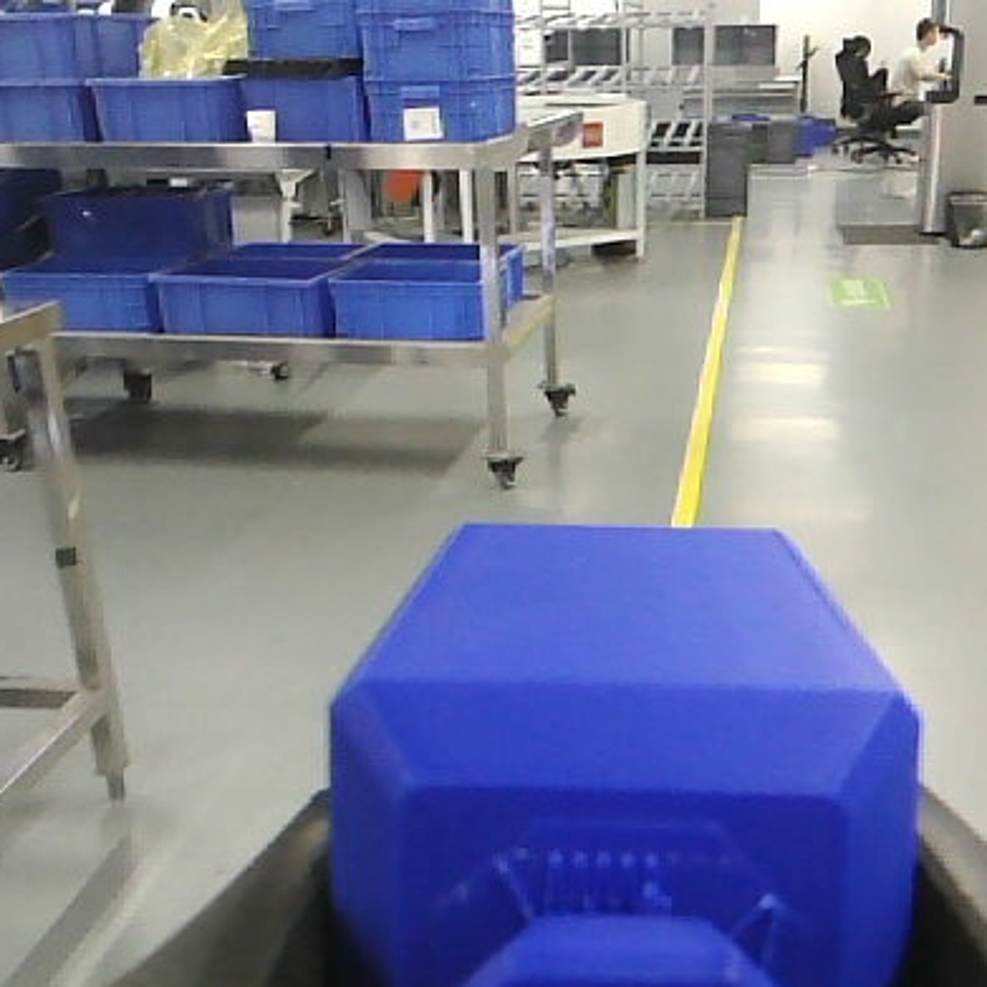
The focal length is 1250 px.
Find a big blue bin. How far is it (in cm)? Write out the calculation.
Pixel: (624, 750)
Endpoints: (334, 869), (912, 869)
Span in pixels = 912 - 334 = 578 px
Physical span: about 4.5 cm
Depth = focal length * physical span / span in pixels = 1250 * 4.5 / 578 = 9.7 cm
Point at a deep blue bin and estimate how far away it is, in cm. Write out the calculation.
Pixel: (455, 112)
Endpoints: (369, 108), (516, 108)
Span in pixels = 516 - 369 = 147 px
Physical span: about 39.1 cm
Depth = focal length * physical span / span in pixels = 1250 * 39.1 / 147 = 332.5 cm
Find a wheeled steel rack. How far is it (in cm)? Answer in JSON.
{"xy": [137, 347], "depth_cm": 323.1}
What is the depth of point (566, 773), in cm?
8.9
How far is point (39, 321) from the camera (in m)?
1.67
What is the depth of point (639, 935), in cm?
8.5
